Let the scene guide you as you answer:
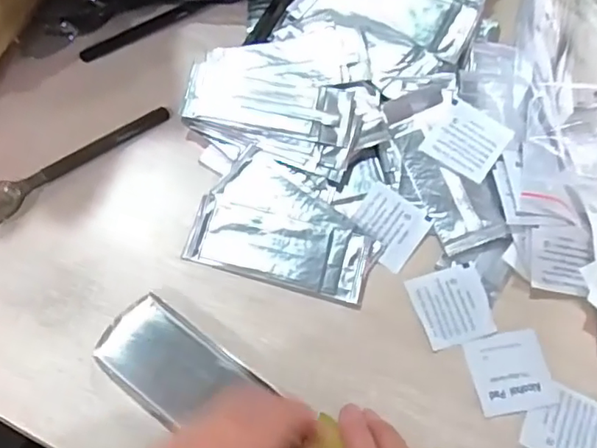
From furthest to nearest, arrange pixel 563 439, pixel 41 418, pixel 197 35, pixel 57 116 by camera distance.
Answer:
pixel 197 35, pixel 57 116, pixel 563 439, pixel 41 418

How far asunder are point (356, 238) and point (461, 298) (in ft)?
0.266

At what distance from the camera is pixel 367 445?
0.315 meters

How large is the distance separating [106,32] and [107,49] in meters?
0.014

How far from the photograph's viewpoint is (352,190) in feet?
1.347

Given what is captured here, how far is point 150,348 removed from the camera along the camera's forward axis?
0.355m

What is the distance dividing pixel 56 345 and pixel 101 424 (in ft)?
0.191

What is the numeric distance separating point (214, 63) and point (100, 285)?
185 mm

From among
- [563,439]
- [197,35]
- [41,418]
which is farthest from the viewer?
[197,35]

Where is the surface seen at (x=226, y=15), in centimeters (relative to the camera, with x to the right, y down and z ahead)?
(-5.9, -17.1, 46.2)

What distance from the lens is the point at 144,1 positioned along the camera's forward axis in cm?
45.1

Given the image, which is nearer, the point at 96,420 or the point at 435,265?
the point at 96,420

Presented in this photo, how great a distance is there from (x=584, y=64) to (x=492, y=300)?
0.171m

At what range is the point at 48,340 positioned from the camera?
1.144ft

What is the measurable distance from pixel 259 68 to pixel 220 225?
130 millimetres

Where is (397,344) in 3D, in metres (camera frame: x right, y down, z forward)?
(0.065, 0.079, 0.375)

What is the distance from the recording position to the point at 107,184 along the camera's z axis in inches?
15.58

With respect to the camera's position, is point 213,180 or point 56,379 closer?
point 56,379

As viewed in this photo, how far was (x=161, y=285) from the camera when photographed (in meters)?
0.370

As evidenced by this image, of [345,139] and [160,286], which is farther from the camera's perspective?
[345,139]

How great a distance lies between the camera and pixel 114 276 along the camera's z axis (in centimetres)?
36.8

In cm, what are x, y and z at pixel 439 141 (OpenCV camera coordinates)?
(10.3, -6.0, 41.7)

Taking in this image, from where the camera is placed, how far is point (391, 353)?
373 mm
